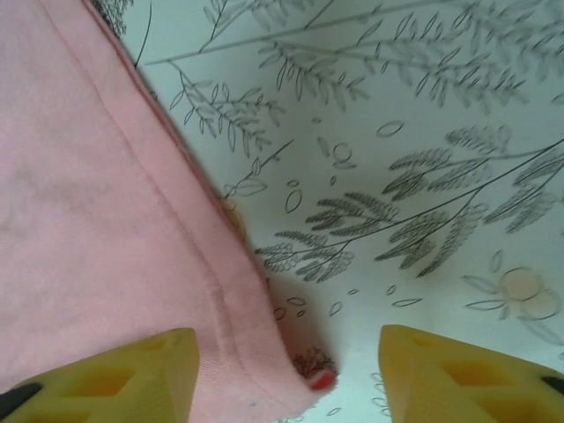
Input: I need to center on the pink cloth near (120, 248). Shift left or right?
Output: left
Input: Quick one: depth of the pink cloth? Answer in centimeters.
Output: 14.6
